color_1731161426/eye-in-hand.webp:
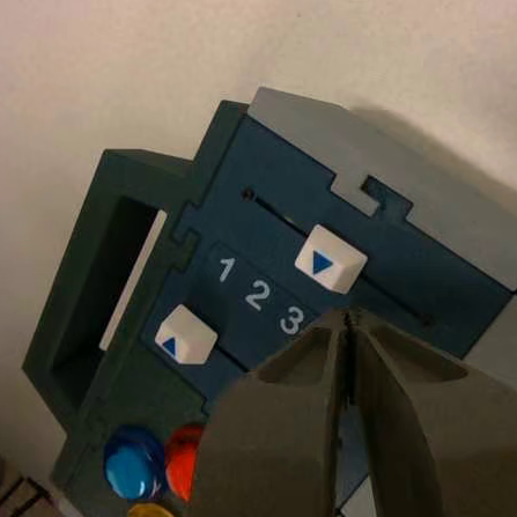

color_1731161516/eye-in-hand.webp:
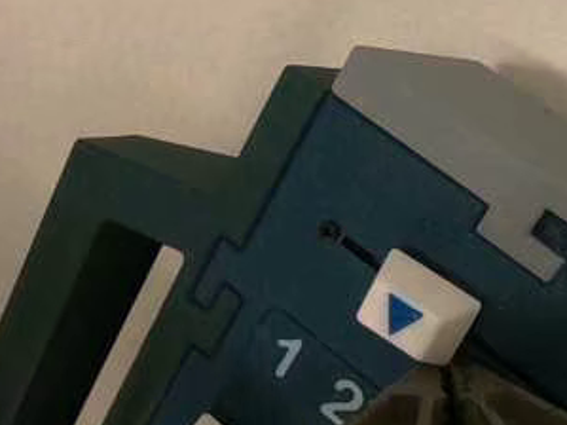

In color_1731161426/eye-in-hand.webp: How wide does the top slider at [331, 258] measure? Something like 19 mm.
